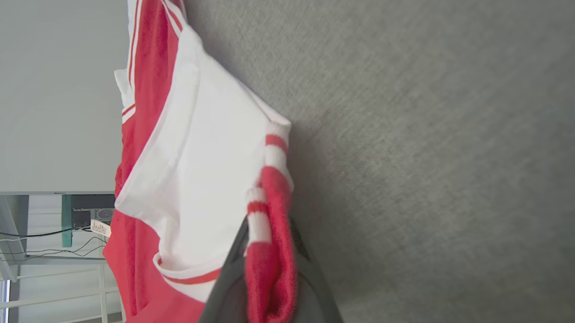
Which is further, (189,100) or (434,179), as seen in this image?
(189,100)

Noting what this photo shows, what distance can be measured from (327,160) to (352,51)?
3.1 centimetres

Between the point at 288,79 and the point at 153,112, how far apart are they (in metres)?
0.150

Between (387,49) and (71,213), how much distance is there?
171.5 cm

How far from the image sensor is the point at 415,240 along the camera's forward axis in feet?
0.230

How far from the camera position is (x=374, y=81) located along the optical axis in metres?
0.079

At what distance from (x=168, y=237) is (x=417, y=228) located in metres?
0.156

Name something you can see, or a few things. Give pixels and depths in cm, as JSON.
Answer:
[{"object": "garment", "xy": [201, 155], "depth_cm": 15.7}]

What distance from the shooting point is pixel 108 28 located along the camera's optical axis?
2.077 feet

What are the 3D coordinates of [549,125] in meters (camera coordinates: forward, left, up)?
(0.052, -0.044, 0.006)

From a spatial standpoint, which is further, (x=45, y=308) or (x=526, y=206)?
(x=45, y=308)

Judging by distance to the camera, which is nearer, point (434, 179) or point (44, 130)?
point (434, 179)

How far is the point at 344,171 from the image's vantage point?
8.7 cm

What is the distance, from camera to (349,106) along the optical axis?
0.086 meters

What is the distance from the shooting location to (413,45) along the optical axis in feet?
0.232

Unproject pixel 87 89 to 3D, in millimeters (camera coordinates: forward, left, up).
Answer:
(717, 502, 181)

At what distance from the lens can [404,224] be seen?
72mm

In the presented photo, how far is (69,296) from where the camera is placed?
1.856 meters
